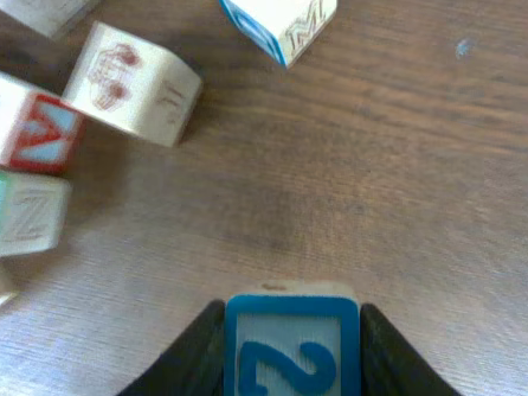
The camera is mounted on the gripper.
- In the wrist cam view, is the blue-and-white-topped block seen at (x=293, y=320) up or down from where the gripper points, and by how much?
- 1.3 cm up.
- What's the depth of the blue-and-white-topped block seen at (x=293, y=320) in this frame?
- The depth is 7.8 cm.
